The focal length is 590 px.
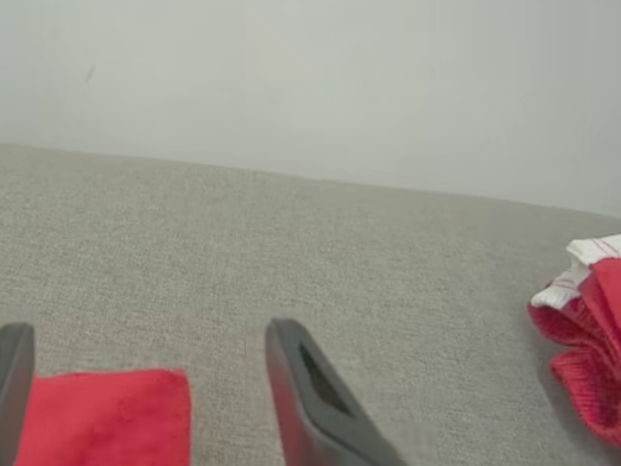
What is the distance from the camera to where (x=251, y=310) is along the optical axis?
30.3 cm

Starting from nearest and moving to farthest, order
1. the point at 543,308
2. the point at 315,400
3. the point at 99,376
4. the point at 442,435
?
the point at 315,400 → the point at 99,376 → the point at 442,435 → the point at 543,308

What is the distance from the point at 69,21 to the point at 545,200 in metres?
0.518

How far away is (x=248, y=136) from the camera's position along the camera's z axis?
2.063ft

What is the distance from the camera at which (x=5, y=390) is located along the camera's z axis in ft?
0.281

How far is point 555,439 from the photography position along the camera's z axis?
0.280 m

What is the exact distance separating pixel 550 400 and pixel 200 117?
17.05 inches

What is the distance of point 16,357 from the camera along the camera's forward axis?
93 millimetres

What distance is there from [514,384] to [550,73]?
1.326 feet

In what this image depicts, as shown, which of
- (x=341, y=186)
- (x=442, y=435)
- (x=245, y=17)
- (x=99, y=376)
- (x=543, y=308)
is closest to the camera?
(x=99, y=376)

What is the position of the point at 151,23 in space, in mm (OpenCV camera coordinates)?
(-149, -197, 563)

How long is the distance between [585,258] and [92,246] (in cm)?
24.9

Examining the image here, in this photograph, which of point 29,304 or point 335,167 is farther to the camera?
point 335,167

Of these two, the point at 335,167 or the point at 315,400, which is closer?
the point at 315,400

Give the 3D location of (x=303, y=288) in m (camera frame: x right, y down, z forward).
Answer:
(-0.004, 0.030, 0.330)

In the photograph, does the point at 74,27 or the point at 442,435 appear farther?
the point at 74,27

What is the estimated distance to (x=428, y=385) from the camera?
0.287 metres

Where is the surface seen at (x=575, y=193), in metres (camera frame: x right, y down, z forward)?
(0.268, -0.037, 0.694)

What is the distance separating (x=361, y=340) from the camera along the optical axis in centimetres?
30.3

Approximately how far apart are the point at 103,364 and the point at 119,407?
58mm

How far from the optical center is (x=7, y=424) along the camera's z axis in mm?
84

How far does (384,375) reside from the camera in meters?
0.286

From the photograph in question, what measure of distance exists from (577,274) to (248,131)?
0.384 m
